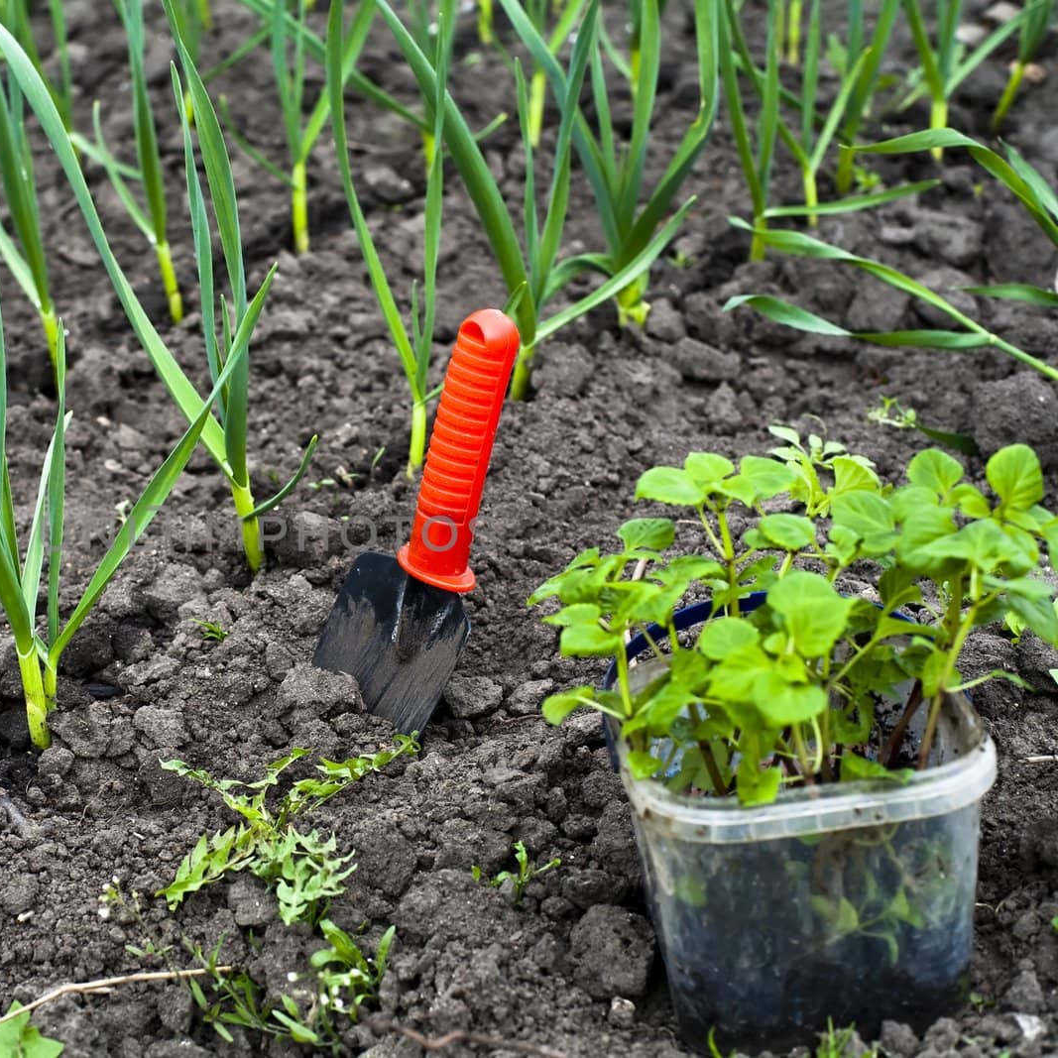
**Could you estimate how far the ribbed grip at pixel <460, 452> is from the camera? (in inches) Format: JSON**
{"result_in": 37.3}

**Estimate depth: the black blade at pixel <394, 640>. (in inches) Format: JSON**
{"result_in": 38.9}

**Say which is nearer to the lens: the garden trowel at pixel <431, 563> or pixel <865, 427>. Format: JSON**
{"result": "garden trowel at pixel <431, 563>"}

**I want the one farther from the camera, pixel <798, 369> or pixel <819, 834>. Format: JSON**
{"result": "pixel <798, 369>"}

**please estimate depth for the small stone at pixel <613, 952>
(in inches) Format: JSON**
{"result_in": 34.0}

**Report the depth value at pixel <676, 891>. (in inches) Format: JSON**
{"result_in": 32.0}

**How far would I have to move to get from pixel <865, 427> to the garden trowel at pixel <431, 563> in a straight line? (in inches) Format: JSON**
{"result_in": 11.2}

